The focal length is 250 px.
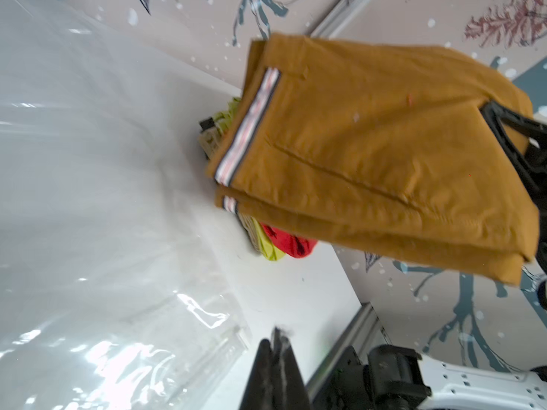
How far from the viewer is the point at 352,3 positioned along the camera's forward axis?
70.4 cm

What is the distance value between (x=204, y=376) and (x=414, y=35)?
2.710 feet

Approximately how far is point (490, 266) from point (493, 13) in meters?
0.664

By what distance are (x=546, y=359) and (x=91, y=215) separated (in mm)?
900

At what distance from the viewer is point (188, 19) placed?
59.2cm

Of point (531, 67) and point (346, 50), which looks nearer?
point (346, 50)

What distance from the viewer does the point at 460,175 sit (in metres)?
0.197

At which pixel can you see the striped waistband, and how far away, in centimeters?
(252,118), 25.0 centimeters

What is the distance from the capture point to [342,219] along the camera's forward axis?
210mm

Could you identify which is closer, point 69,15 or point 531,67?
point 69,15

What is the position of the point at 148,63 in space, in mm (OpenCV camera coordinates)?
(-259, -275, 519)

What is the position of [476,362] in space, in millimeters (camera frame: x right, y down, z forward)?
(497, 363, 616)

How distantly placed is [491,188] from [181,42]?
691 mm

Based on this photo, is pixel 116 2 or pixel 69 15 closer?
pixel 69 15

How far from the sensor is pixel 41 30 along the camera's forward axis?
1.210 feet

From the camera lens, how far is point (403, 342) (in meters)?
0.707

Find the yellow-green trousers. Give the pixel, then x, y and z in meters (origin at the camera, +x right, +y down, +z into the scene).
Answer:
(267,250), at (-0.011, 0.075, 0.443)

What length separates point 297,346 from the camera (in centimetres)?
45.0

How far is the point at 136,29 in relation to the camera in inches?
21.48
